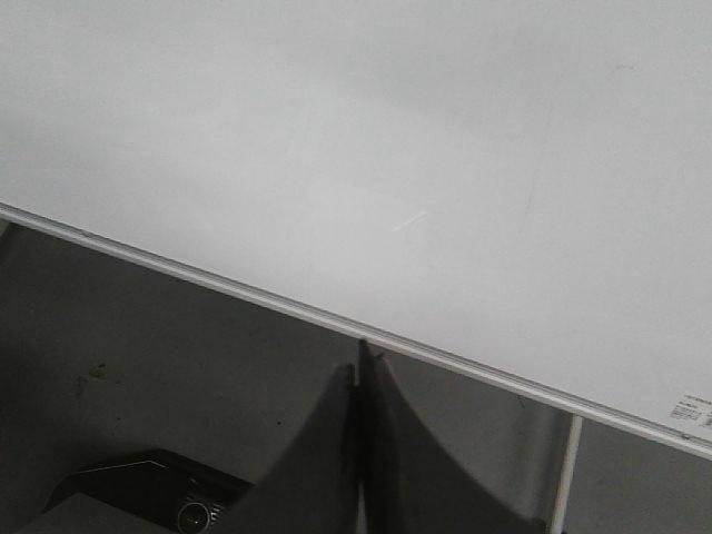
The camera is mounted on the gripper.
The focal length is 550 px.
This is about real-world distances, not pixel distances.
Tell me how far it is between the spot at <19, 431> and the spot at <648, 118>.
~120.4cm

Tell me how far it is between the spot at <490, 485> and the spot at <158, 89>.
~94.6cm

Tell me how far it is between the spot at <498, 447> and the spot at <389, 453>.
~108.9cm

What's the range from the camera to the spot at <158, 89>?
Its depth is about 39.2cm.

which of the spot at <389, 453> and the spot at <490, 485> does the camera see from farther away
The spot at <490, 485> is further away.

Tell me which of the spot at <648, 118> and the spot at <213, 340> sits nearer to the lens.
The spot at <648, 118>, it seems.

